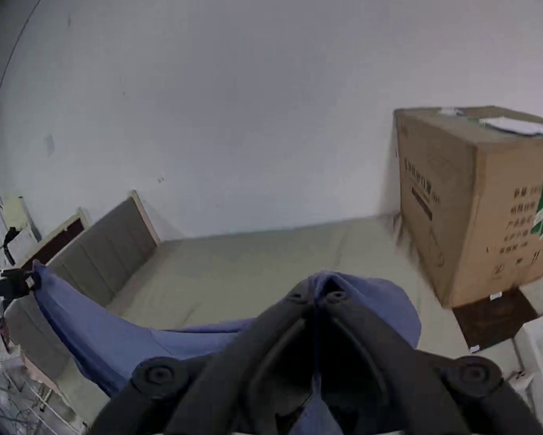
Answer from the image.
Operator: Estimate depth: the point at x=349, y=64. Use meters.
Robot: about 0.717 meters
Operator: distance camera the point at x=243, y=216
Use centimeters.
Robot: about 121.0 centimeters
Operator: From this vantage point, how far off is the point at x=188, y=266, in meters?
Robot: about 1.112 meters
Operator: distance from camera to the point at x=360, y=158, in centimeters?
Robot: about 91.7 centimeters
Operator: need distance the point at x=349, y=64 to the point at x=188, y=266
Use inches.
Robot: about 47.1 inches
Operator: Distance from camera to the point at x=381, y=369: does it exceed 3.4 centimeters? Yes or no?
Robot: yes
